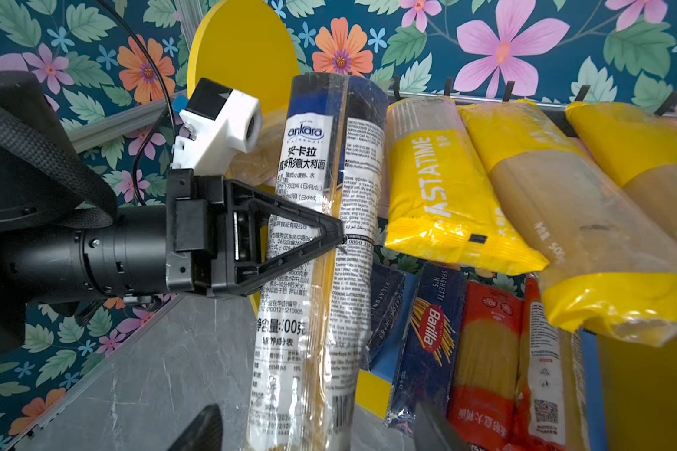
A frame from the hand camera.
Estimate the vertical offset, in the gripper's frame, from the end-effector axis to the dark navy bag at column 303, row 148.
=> Up: 2.1 in
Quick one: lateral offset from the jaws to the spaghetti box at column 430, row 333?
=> Right: 6.4 in
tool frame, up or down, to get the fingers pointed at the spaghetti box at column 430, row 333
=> Down
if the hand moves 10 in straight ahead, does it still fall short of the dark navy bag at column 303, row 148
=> No
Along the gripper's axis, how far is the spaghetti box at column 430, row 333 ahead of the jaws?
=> 9.9 in
